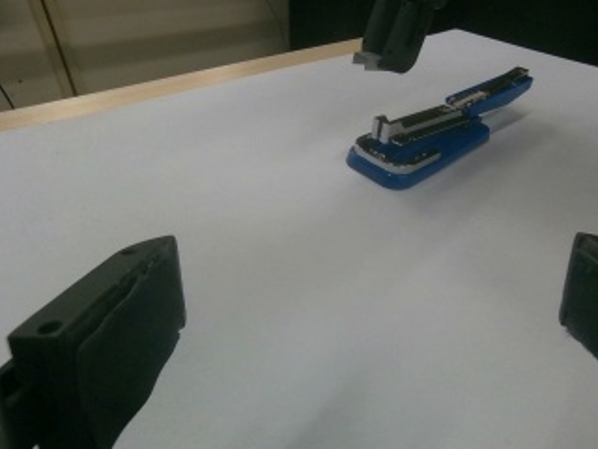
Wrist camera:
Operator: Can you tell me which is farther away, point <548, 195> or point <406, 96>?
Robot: Point <406, 96>.
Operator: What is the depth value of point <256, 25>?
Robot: Roughly 168 centimeters.
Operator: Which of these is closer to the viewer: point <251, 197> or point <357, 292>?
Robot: That's point <357, 292>.
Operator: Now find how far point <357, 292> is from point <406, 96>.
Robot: Looks like 28 centimeters.
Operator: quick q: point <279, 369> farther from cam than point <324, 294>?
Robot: No
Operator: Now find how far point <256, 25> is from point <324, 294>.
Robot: Around 172 centimeters, point to point.
